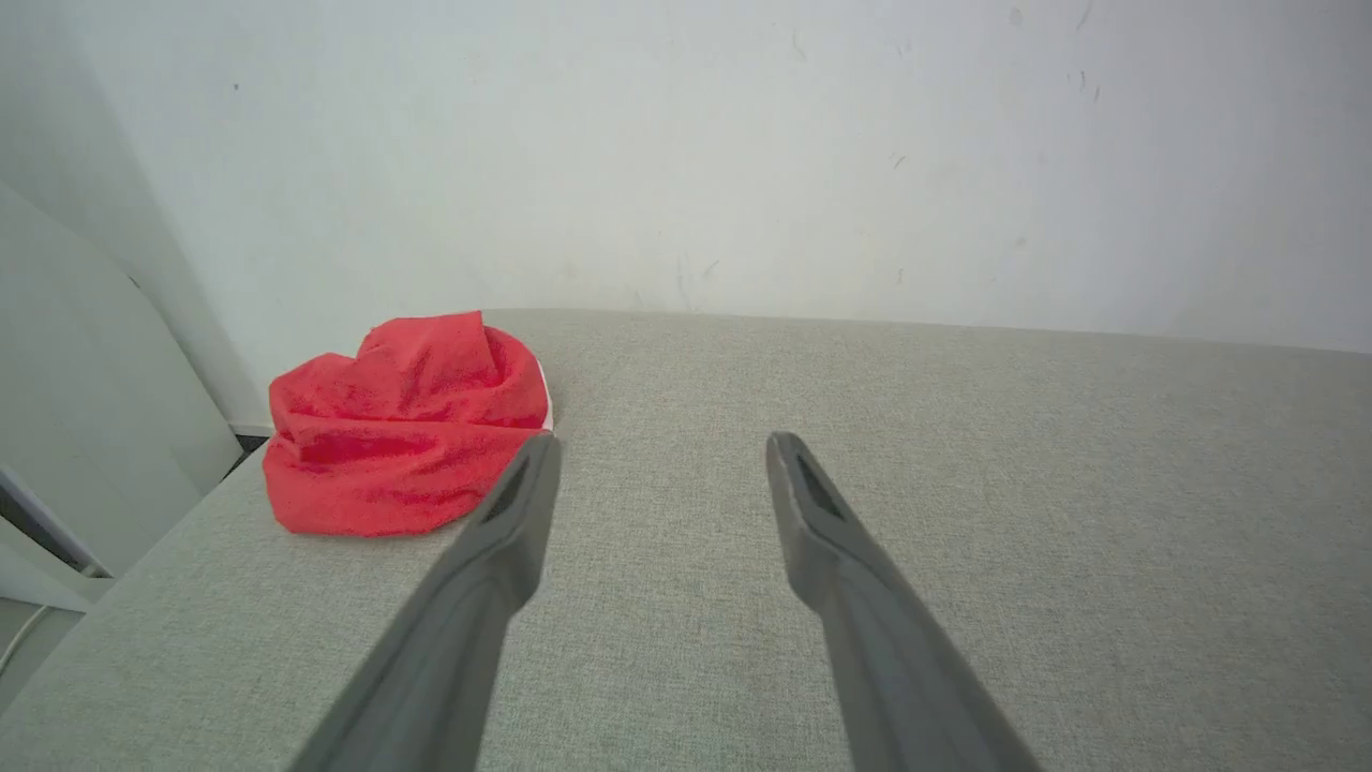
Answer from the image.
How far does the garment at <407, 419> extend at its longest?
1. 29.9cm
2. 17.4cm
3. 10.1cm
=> 2. 17.4cm
